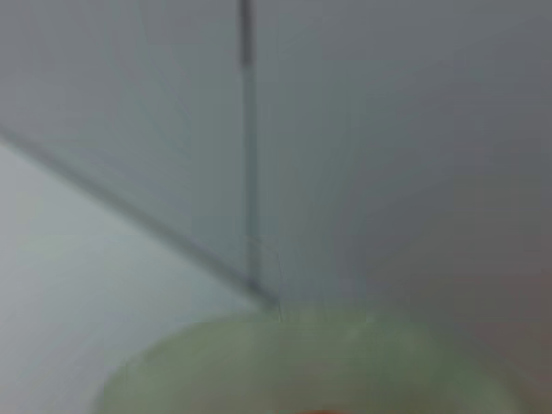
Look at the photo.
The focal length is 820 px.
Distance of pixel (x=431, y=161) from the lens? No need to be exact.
39 cm
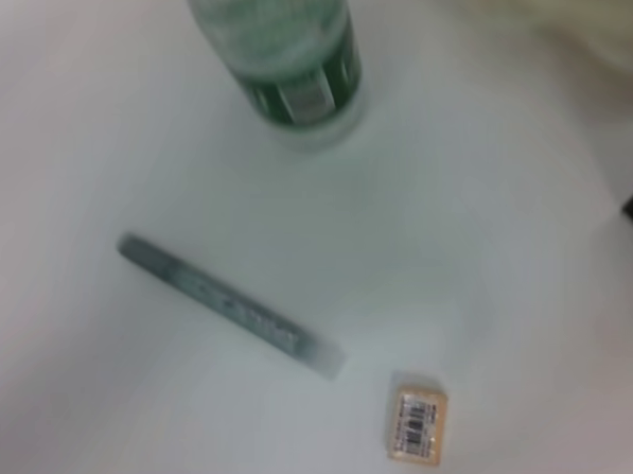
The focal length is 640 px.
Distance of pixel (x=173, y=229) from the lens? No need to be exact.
34 cm
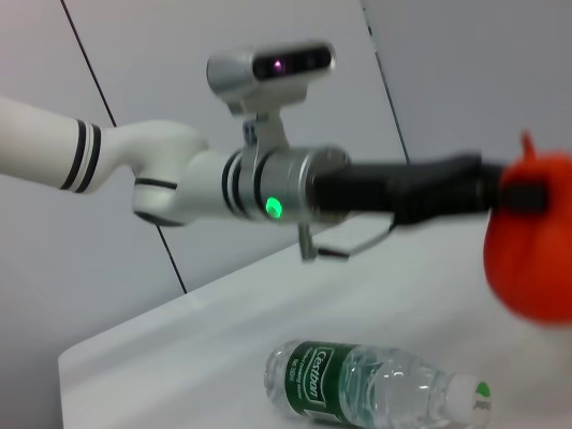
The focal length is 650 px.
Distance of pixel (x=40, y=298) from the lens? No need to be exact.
89 cm
